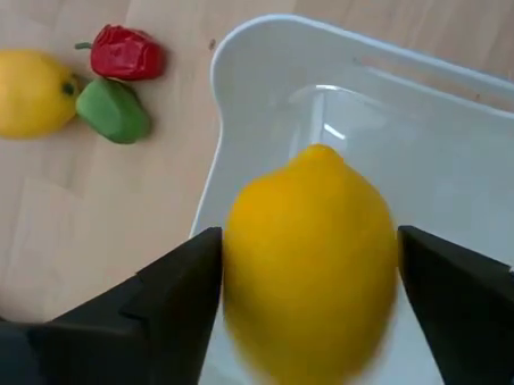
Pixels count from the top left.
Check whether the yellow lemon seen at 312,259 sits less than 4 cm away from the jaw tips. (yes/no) Yes
